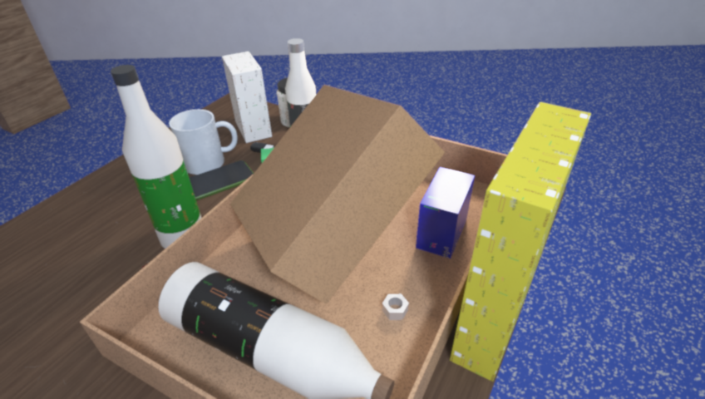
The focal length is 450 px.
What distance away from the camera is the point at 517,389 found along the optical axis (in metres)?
1.19

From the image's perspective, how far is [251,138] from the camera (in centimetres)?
100.4

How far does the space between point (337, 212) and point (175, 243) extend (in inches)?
10.81

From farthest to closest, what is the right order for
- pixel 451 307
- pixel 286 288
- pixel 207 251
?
pixel 207 251, pixel 286 288, pixel 451 307

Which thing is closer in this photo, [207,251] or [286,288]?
[286,288]

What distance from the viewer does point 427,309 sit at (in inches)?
25.41

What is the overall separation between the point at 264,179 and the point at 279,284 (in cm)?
16.1

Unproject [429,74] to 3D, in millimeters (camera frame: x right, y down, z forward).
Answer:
(464, -755, 2716)

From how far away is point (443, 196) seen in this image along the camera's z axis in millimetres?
690

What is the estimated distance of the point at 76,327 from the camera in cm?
63.8

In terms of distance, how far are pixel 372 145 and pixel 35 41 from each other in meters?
2.43

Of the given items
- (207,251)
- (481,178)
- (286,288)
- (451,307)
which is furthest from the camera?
(481,178)

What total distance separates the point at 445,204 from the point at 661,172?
1711 millimetres

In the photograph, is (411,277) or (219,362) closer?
(219,362)

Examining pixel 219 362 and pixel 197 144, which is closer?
pixel 219 362

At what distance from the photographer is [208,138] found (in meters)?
0.88

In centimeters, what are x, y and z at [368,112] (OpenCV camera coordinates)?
(2.1, -11.0, 57.1)

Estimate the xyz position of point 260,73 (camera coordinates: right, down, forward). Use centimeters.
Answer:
(-18.9, -25.9, 92.5)

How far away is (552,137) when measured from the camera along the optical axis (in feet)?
1.54

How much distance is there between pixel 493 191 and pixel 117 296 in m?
0.49

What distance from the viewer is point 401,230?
77.3cm

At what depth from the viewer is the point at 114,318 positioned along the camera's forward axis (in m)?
0.60

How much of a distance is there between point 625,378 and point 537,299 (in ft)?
1.00
